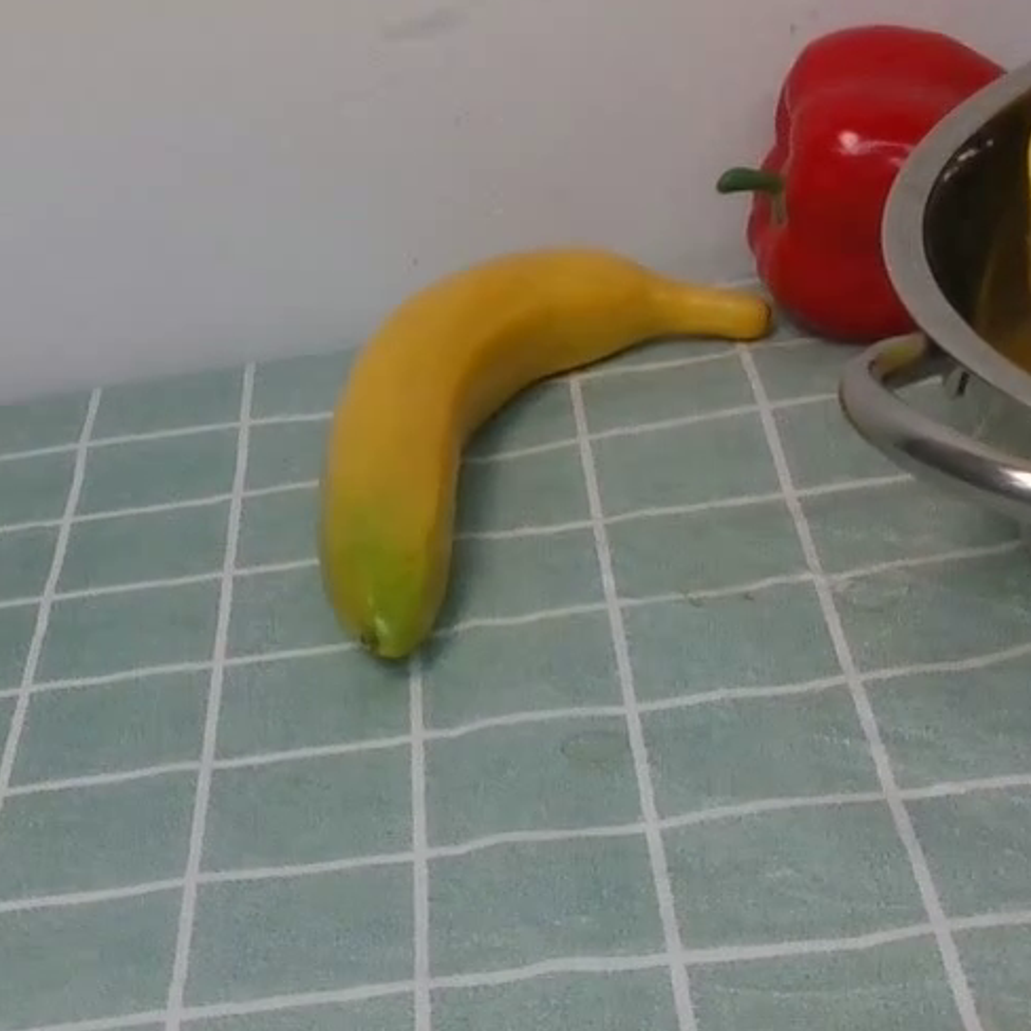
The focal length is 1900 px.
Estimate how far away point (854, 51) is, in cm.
49.2
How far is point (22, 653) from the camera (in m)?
0.453
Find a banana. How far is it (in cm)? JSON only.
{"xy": [541, 309], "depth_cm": 50.5}
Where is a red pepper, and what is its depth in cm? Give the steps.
Location: (879, 83)
Edge pixels: (791, 316), (895, 25)
Size in pixels = sqrt((895 - 791)^2 + (316 - 25)^2) = 309 px
Real size: about 7.7 cm
Distance from the camera = focal length * real size / size in pixels = 1900 * 7.7 / 309 = 47.3 cm
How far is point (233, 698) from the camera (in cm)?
42.5
